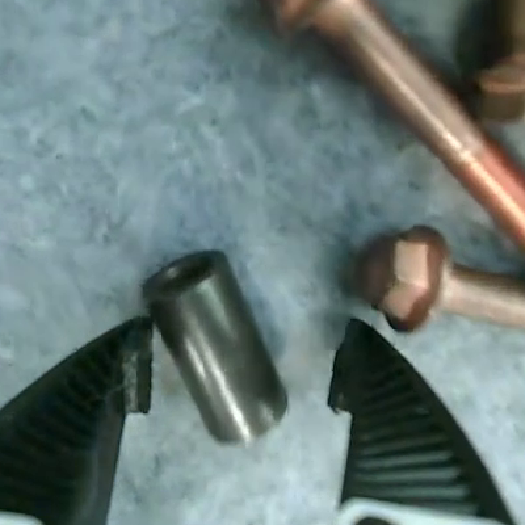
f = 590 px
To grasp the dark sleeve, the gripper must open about 1.7cm.
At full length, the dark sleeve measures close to 3.7cm.
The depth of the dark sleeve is 10.8cm.
